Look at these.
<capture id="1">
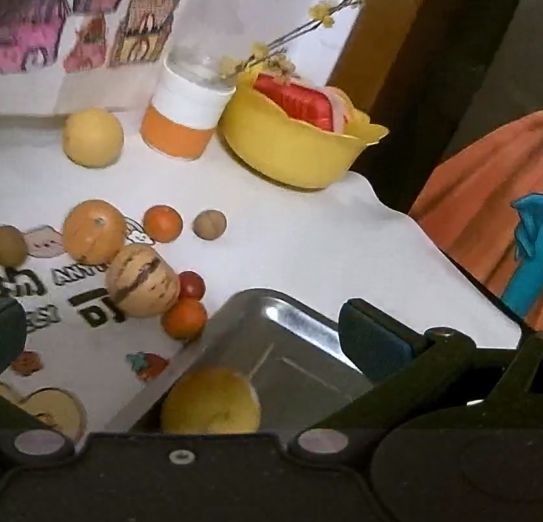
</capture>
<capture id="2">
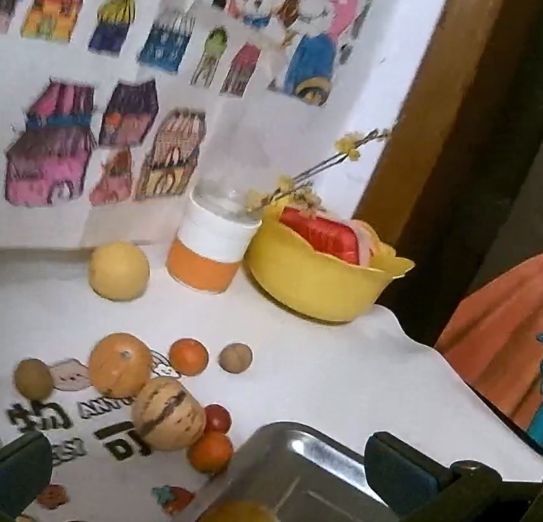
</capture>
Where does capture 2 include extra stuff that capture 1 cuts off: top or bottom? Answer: Top.
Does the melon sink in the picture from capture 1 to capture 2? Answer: Yes.
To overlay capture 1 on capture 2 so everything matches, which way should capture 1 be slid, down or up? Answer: Down.
